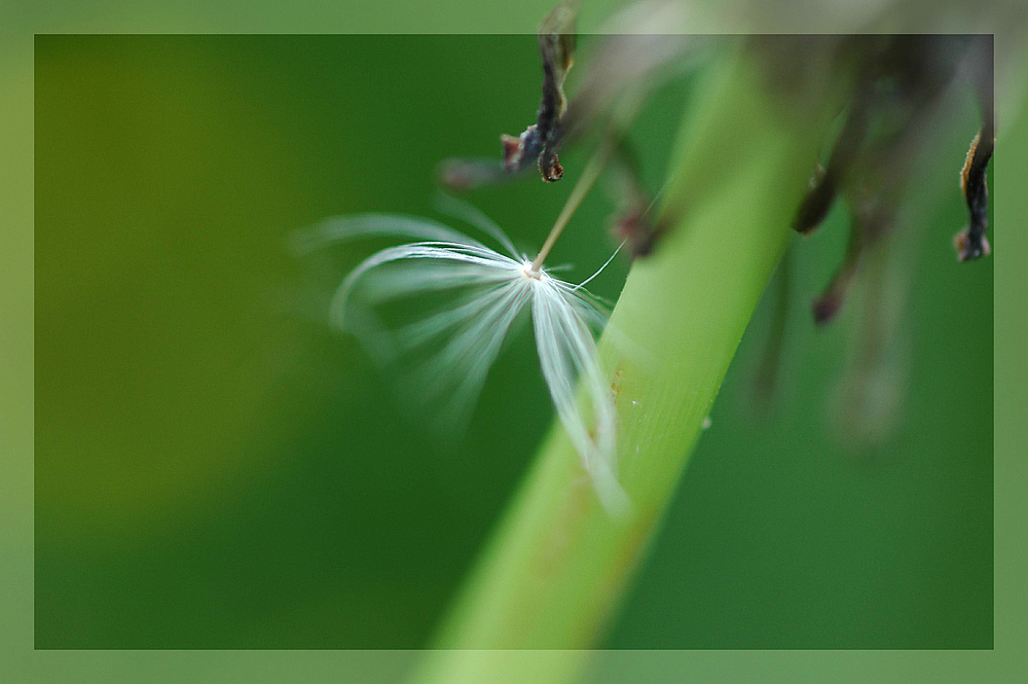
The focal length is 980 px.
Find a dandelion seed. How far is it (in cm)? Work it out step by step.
Location: (477, 322)
Endpoints: (329, 220), (616, 421)
Apparent span = √((616 − 329)² + (421 − 220)²) = 350 px
Real span ≈ 1.1 cm
Depth = focal length × real span ÷ apparent span = 980 × 1.1 ÷ 350 = 3.1 cm
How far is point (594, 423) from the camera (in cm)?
2.6
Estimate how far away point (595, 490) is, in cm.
2.6
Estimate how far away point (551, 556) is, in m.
0.026
